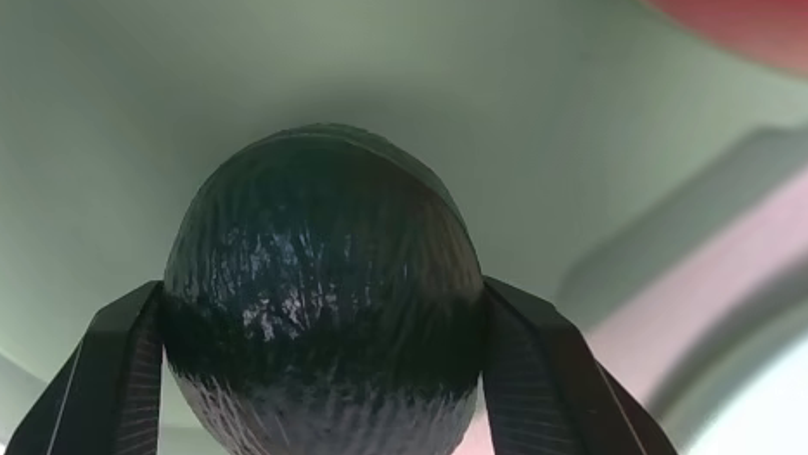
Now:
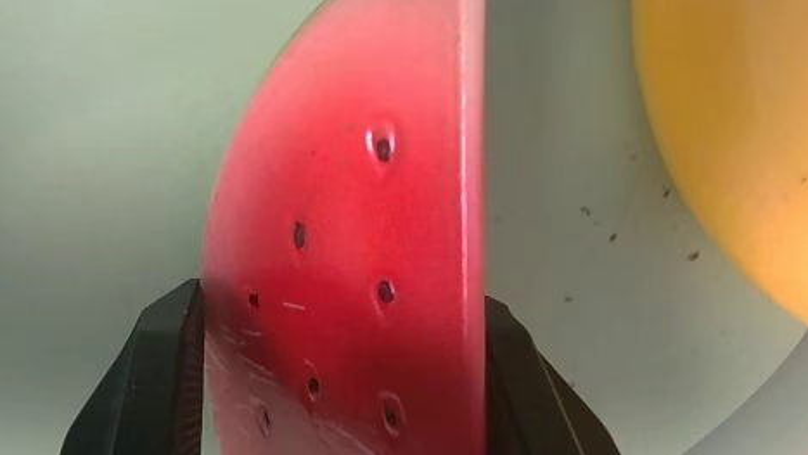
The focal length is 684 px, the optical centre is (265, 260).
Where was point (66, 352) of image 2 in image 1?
out of view
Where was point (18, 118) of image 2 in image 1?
out of view
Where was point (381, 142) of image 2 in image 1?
out of view
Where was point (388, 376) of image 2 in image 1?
out of view
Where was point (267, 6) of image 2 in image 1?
out of view
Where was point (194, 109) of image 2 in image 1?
out of view
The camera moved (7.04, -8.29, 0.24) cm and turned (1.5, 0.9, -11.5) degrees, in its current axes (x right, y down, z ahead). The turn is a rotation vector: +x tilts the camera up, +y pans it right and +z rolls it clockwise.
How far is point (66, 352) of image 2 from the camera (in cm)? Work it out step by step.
Match in image 1: out of view, so can't triangulate
Estimated depth ≈ 14.2 cm
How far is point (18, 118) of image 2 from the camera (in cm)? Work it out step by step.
Match in image 1: out of view, so can't triangulate
Estimated depth ≈ 12.5 cm
